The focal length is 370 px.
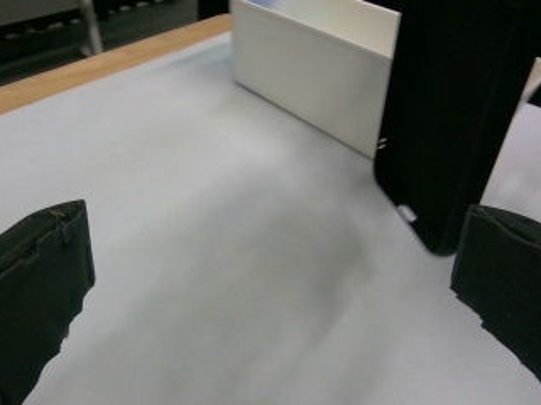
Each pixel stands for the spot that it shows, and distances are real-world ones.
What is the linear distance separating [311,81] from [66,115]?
0.242 m

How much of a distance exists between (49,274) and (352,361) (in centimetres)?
18.8

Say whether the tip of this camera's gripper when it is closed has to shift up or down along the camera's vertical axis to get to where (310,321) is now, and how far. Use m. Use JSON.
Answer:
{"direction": "down", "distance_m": 0.065}

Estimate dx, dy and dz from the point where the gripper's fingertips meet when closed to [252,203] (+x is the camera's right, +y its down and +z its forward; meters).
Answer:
(-0.014, -0.007, 0.178)

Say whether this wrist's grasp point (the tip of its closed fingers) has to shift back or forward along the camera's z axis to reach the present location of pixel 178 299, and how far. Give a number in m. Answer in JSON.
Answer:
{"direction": "forward", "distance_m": 0.112}

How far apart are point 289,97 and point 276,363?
10.19 inches

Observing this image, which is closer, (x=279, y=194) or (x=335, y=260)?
(x=335, y=260)

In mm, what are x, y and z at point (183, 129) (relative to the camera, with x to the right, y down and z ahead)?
(-85, -72, 352)

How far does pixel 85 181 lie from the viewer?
28.8 centimetres

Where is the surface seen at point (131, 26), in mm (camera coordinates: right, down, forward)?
(-816, -1033, 2074)

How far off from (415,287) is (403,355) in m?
0.051

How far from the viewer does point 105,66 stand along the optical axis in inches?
18.34

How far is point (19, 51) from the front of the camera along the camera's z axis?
1.715 m

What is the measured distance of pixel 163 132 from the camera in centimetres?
34.5

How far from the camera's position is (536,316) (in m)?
0.075

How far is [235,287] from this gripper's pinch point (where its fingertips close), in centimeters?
13.5

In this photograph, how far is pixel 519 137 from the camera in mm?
400

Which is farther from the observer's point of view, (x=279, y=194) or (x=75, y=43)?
(x=75, y=43)

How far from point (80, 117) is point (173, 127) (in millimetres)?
95

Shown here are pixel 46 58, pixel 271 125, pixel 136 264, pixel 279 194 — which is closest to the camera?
pixel 136 264

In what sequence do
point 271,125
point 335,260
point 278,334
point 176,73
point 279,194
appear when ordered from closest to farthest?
point 278,334 < point 335,260 < point 279,194 < point 271,125 < point 176,73

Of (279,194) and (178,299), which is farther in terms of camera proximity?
(279,194)

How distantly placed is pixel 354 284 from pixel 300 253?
0.041 metres

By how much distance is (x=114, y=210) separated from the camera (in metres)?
0.271

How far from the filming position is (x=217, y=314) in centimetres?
22.3

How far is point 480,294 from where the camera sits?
3.43 inches

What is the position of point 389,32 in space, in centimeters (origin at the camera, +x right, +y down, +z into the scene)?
(11.4, -16.5, 36.5)
